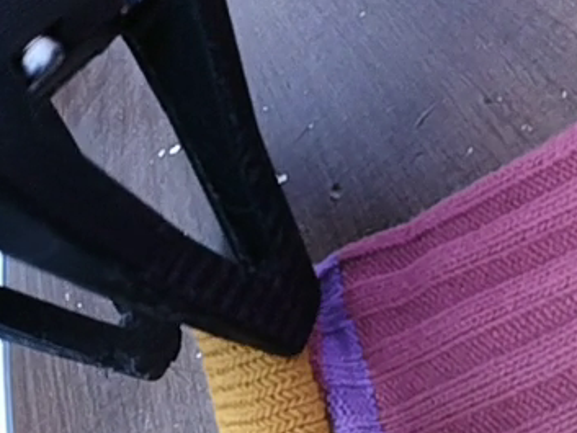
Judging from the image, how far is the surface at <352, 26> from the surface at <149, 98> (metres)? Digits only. 0.090
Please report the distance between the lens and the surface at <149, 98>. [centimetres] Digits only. 19.6
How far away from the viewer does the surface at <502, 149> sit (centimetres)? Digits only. 9.9
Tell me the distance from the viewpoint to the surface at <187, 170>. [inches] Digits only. 6.5
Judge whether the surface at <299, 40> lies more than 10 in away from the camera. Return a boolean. false
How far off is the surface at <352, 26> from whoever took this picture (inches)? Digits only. 5.4
